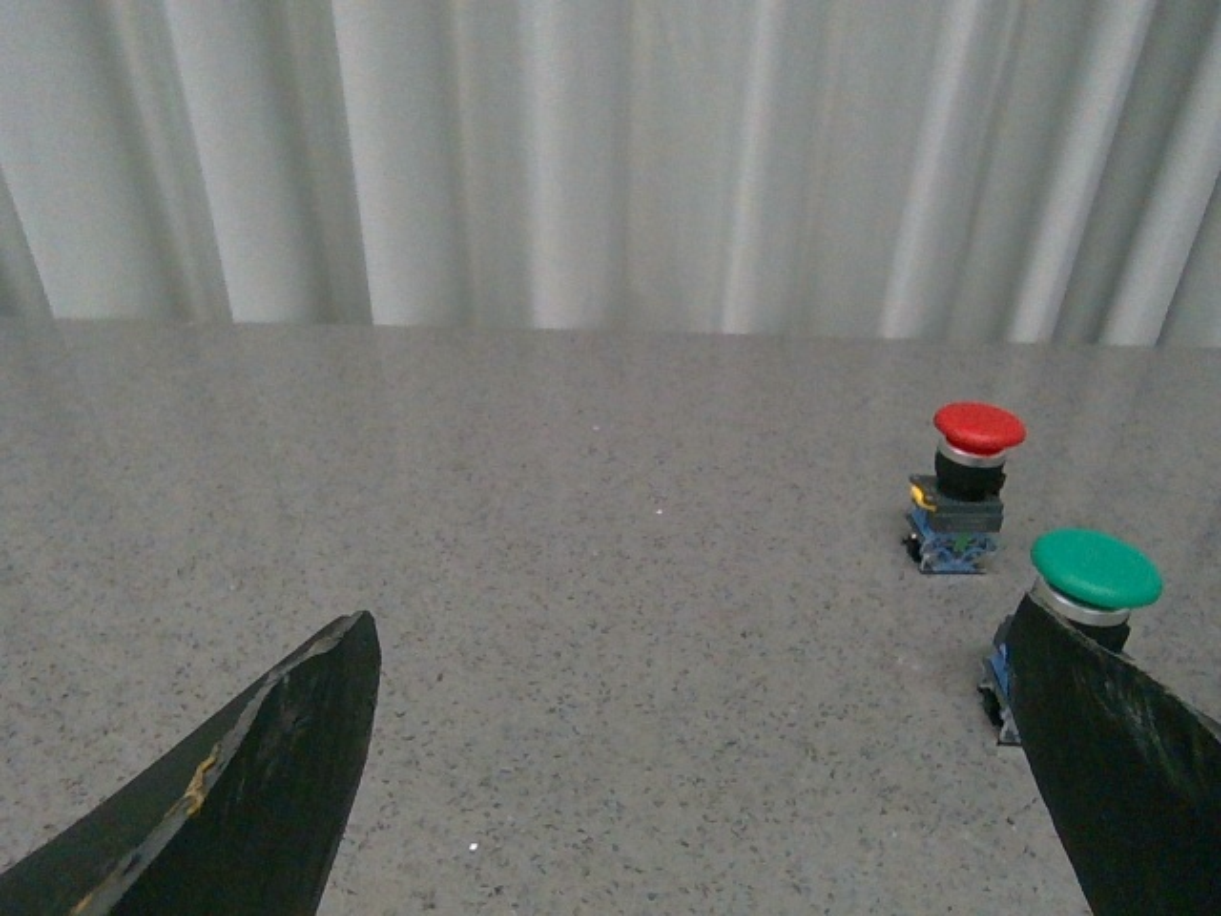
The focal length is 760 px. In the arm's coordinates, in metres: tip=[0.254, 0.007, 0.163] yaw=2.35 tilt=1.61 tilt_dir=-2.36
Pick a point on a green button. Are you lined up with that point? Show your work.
Green button: pixel (1092, 567)
Going straight down, the gripper lands: below the image
Gap right in the image ≈ 0.148 m
Gap up in the image ≈ 0.122 m
Image right, in the arm's axes = (cos(yaw), sin(yaw)) = (cos(2.35), sin(2.35)) = (-0.703, 0.711)
Image up, in the arm's axes = (-sin(yaw), cos(yaw)) = (-0.711, -0.703)
Move = gap right × image right + gap up × image up = 0.148 × (-0.703, 0.711) + 0.122 × (-0.711, -0.703) = (-0.191, 0.019) m
Goal = tip + move = (0.254, 0.007) + (-0.191, 0.019) = (0.063, 0.026) m
Distance to move = √((-0.191)² + 0.019²) = 0.192 m
Lined up (within 0.02 m)? 0.192 ≥ 0.02, so no
